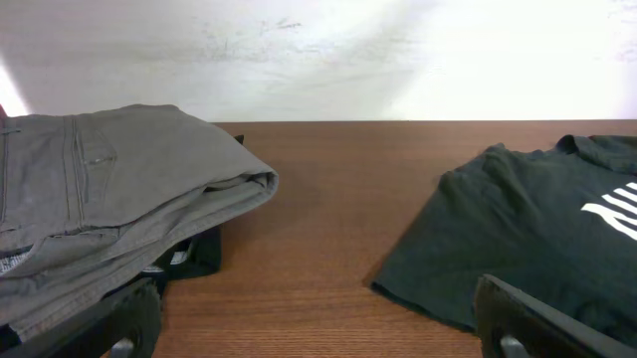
How far should the end effector advance along its axis to be level with the black garment at <519, 222>, in millimeters?
Answer:
227 millimetres
How far forward of the tool tip is the cloth at <126, 177>, along the tool axis, in millimeters?
Answer:
203 millimetres
which way to nudge the arm for the cloth at <126, 177>, left or right
Answer:
left
What left-right shift would put the TCP in line with the black garment at <519, 222>, in millimeters?
Answer:
right by 220 millimetres
